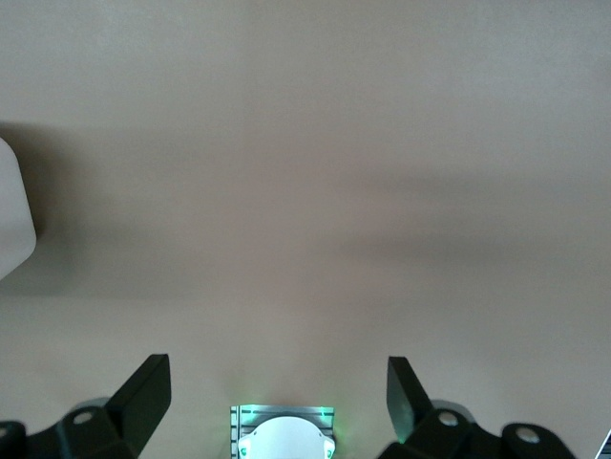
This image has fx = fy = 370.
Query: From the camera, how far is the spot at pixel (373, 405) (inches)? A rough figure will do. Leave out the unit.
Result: 28
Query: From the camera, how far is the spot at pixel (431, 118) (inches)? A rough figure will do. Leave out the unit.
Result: 20
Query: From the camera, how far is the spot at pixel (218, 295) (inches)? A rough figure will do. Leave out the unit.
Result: 24
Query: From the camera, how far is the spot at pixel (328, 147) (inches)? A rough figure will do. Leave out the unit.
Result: 20
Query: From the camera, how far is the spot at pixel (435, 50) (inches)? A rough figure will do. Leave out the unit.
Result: 19
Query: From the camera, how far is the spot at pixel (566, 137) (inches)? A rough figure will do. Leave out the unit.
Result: 21
